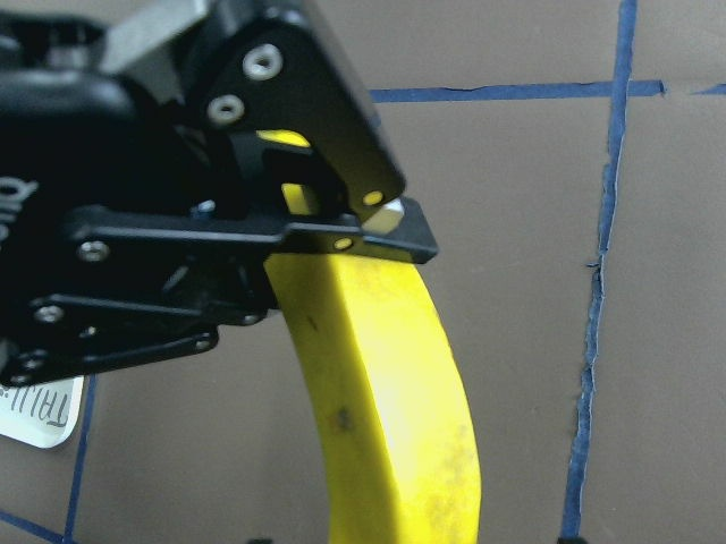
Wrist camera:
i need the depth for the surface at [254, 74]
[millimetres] Approximately 79 mm.
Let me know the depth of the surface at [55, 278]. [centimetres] Estimated at 9.9 cm.
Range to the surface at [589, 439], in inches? 12.2 in, roughly.
